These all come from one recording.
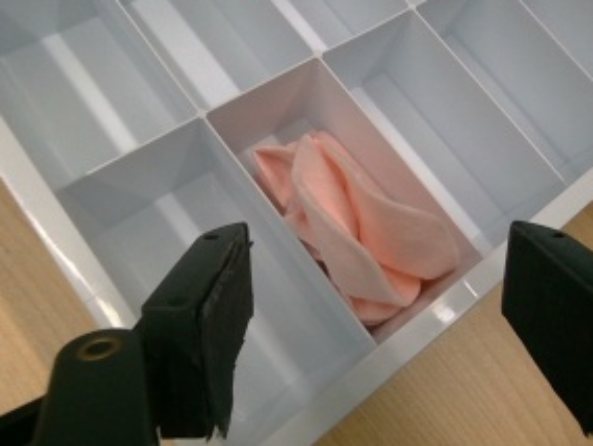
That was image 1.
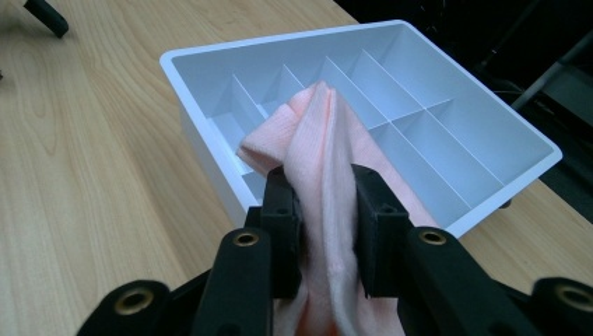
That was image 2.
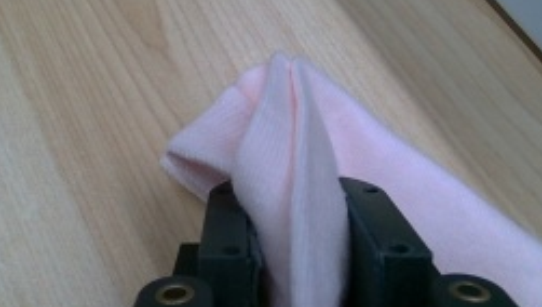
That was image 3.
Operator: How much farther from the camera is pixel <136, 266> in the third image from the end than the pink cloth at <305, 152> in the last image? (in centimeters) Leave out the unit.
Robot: 12.6
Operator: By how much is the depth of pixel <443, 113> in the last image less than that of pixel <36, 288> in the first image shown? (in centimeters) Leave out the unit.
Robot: 6.8
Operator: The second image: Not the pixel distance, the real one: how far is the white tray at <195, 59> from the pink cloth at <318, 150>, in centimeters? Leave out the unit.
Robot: 21.6
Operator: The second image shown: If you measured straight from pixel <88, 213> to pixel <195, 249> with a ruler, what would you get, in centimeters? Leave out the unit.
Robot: 8.9
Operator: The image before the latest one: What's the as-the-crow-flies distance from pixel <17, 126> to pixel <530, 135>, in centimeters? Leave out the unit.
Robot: 49.1
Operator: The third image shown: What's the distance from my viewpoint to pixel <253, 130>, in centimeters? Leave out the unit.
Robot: 9.3
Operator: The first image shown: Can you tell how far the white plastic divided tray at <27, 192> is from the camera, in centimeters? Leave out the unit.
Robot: 14.1
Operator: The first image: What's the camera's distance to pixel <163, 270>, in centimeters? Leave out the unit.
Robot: 21.5
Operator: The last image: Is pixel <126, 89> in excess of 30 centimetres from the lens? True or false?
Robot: False
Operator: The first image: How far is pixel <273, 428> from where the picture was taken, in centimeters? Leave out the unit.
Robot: 13.1
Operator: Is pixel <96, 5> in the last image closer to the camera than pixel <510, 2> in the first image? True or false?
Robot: True
